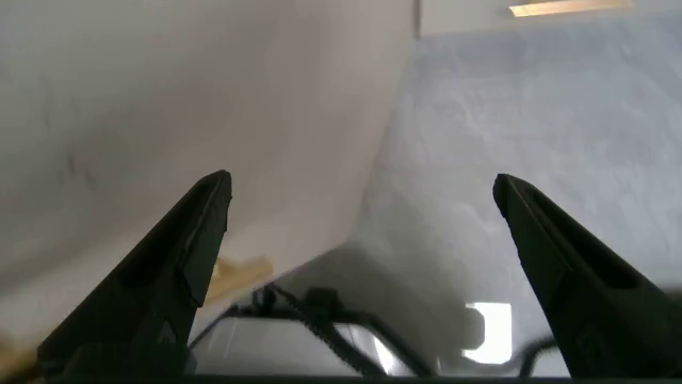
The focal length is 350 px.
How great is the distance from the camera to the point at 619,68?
665 mm

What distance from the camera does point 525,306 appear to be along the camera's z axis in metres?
0.674

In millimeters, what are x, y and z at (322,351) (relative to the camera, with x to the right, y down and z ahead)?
(-24, 221, 478)

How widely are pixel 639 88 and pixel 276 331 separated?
30.86 inches

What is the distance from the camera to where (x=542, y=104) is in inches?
26.91

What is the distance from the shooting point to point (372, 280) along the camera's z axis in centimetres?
73.2

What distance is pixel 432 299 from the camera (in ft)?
2.310

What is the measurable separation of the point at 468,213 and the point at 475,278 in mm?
129

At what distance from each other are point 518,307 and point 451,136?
0.365m

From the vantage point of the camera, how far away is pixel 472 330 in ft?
2.281

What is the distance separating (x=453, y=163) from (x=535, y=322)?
348mm

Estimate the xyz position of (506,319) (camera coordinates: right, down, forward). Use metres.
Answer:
(0.330, 0.254, 0.684)

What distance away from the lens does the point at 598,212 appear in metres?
0.660

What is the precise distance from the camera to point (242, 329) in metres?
0.512
